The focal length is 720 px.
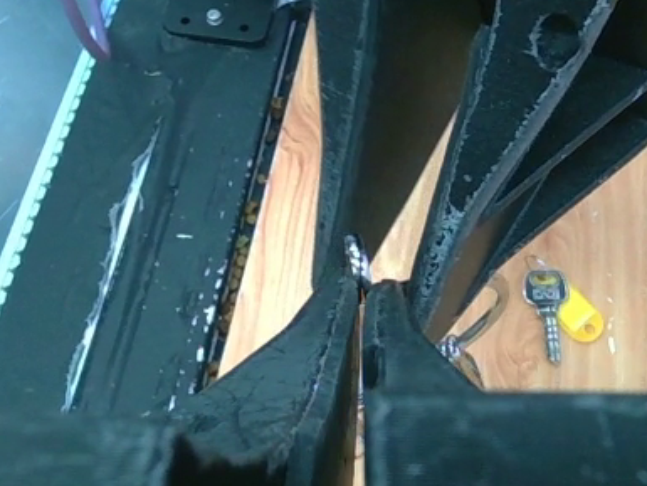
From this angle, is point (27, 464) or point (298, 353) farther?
point (298, 353)

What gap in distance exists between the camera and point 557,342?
39.0 centimetres

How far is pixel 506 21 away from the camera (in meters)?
0.11

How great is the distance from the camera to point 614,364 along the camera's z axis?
0.39m

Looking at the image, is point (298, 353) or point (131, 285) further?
point (131, 285)

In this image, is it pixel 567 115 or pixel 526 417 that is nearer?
pixel 526 417

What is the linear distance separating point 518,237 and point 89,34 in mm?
388

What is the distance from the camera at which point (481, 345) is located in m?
0.40

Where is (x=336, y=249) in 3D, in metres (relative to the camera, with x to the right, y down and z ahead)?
(0.003, 0.001, 0.161)

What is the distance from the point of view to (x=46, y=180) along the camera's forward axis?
17.71 inches

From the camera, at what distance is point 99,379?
0.40m

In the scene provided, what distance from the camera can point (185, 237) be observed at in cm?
43.2

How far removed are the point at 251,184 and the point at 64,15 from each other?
0.607 ft

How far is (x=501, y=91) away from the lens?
12.2 cm

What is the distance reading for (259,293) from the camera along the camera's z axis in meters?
0.42

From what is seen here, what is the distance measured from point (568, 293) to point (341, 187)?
28.5 cm

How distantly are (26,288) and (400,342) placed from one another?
1.192ft

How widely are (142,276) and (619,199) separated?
286mm

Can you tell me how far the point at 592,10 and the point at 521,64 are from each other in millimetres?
16

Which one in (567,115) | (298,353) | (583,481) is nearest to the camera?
(583,481)

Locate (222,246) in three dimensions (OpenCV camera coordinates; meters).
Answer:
(-0.057, 0.001, 0.429)

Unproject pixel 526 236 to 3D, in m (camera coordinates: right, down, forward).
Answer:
(0.048, -0.002, 0.166)

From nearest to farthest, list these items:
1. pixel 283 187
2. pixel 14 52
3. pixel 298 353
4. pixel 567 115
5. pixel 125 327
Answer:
pixel 298 353 < pixel 567 115 < pixel 125 327 < pixel 283 187 < pixel 14 52
